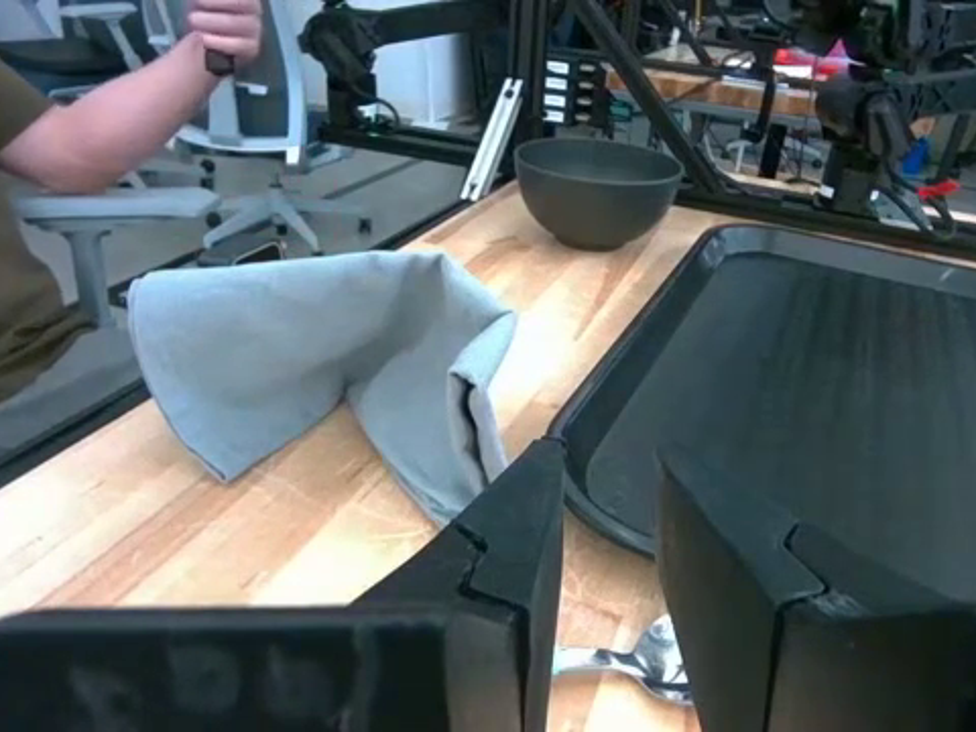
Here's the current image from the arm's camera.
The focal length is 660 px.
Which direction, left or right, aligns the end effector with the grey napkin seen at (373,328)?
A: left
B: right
A
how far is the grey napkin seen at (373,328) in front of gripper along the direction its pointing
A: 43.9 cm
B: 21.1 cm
B
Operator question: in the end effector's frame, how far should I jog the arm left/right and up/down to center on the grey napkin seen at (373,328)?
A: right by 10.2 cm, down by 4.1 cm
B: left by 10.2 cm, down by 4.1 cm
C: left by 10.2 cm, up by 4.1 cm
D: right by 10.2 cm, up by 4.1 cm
B
